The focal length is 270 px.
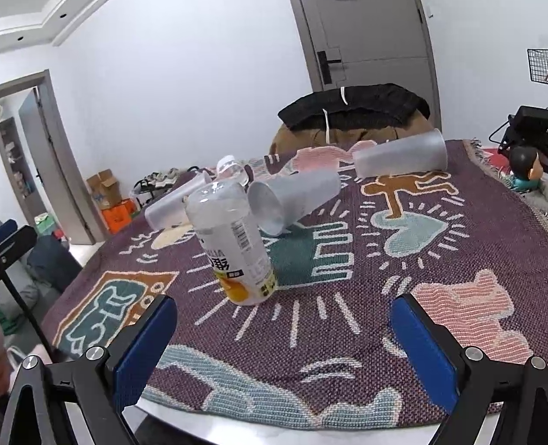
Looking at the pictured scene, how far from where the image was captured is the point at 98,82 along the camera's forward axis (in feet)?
6.120

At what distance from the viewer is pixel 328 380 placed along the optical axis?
186mm

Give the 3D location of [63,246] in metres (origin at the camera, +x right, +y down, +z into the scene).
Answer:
(-1.271, 0.143, 1.238)

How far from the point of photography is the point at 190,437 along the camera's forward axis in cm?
16.1

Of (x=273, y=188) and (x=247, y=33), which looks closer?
(x=273, y=188)

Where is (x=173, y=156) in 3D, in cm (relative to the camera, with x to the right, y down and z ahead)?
(-86.8, -56.2, 213.7)

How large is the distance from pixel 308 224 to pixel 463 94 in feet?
4.555

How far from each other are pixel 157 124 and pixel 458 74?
7.336 feet

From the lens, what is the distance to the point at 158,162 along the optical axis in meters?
2.198

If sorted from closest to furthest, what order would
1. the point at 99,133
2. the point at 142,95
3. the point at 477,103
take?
the point at 477,103 < the point at 142,95 < the point at 99,133

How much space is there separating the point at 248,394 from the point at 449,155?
1.956ft

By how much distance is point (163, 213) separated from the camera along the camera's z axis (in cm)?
51.2

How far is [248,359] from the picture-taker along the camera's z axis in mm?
223

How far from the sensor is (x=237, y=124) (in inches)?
74.53

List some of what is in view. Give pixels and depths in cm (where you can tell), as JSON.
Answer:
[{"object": "inverted bottle", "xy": [235, 244], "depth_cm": 24.9}, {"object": "clear cup", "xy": [291, 196]}, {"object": "table", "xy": [322, 439], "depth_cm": 14.5}]

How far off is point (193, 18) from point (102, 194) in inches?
74.06

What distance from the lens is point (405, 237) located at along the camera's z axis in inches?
12.43

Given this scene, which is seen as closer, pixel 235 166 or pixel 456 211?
pixel 456 211
